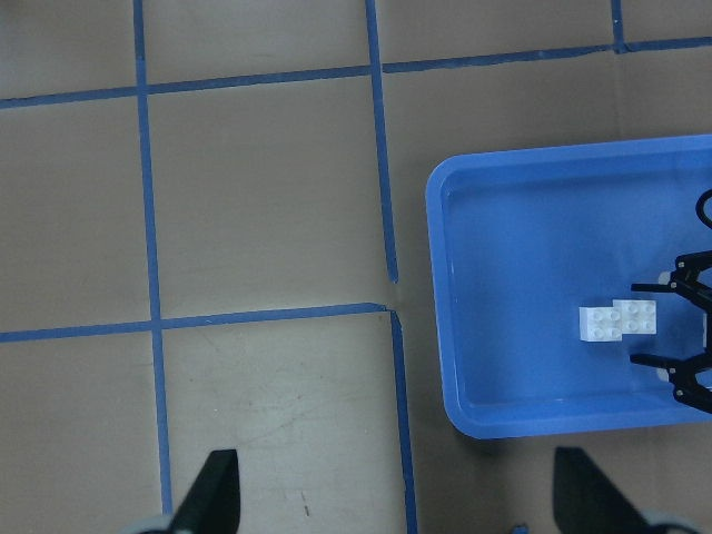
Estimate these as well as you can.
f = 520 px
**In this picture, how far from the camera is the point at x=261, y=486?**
That's 51.3 cm.

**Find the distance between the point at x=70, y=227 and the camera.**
Close to 52.9 cm.

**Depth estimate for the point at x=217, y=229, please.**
Somewhere near 52.5 cm.

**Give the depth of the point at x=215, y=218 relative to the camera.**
About 52.5 cm.

